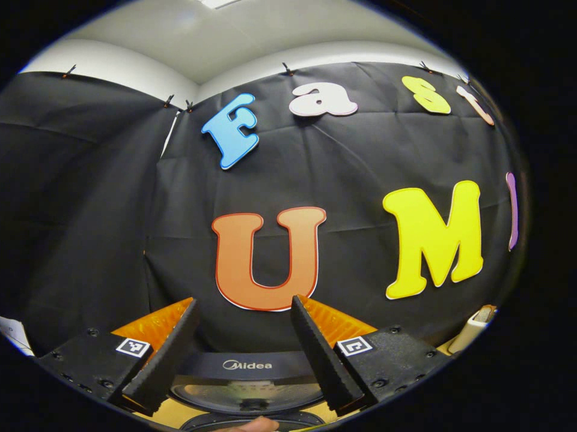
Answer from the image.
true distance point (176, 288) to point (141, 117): 78 cm
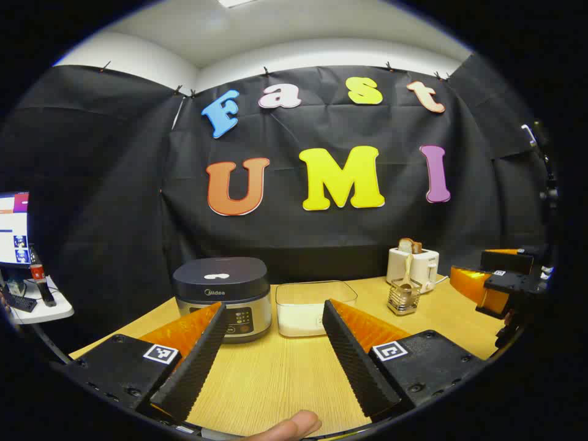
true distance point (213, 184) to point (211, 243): 31 cm
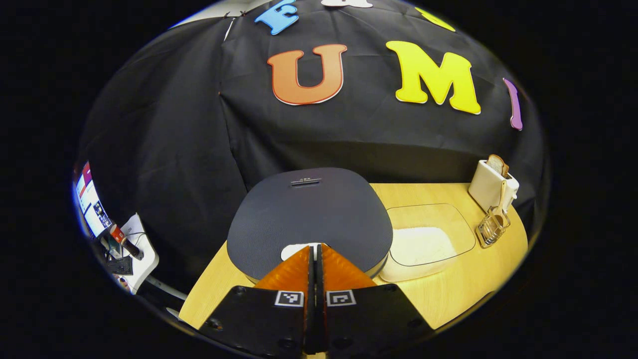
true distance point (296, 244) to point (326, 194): 9 cm
